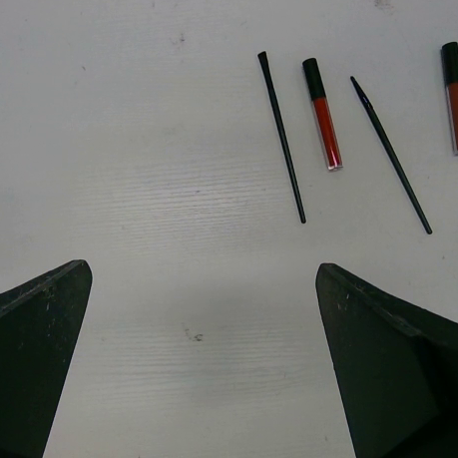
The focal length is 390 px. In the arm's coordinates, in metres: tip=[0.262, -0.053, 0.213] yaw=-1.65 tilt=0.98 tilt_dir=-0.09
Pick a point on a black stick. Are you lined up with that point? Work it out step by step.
Black stick: pixel (377, 126)
Going straight down, the gripper lands at: (206, 266)
Gap right in the image ≈ 0.154 m
Gap up in the image ≈ 0.128 m
Image right, in the arm's axes = (cos(yaw), sin(yaw)) = (cos(-1.65), sin(-1.65)) = (-0.079, -0.997)
Image up, in the arm's axes = (-sin(yaw), cos(yaw)) = (0.997, -0.079)
Move = gap right × image right + gap up × image up = 0.154 × (-0.079, -0.997) + 0.128 × (0.997, -0.079) = (0.115, -0.164) m
New position = tip + move = (0.262, -0.053) + (0.115, -0.164) = (0.377, -0.217) m
Length of the move = √(0.115² + (-0.164)²) = 0.200 m
Lined up (within 0.02 m)? 0.200 ≥ 0.02, so no
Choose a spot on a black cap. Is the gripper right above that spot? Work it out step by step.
Black cap: pixel (311, 69)
Going straight down, the gripper lands at: (206, 266)
Gap right in the image ≈ 0.093 m
Gap up in the image ≈ 0.177 m
Image right, in the arm's axes = (cos(yaw), sin(yaw)) = (cos(-1.65), sin(-1.65)) = (-0.079, -0.997)
Image up, in the arm's axes = (-sin(yaw), cos(yaw)) = (0.997, -0.079)
Move = gap right × image right + gap up × image up = 0.093 × (-0.079, -0.997) + 0.177 × (0.997, -0.079) = (0.169, -0.107) m
New position = tip + move = (0.262, -0.053) + (0.169, -0.107) = (0.431, -0.160) m
Length of the move = √(0.169² + (-0.107)²) = 0.200 m
Lined up (within 0.02 m)? 0.200 ≥ 0.02, so no
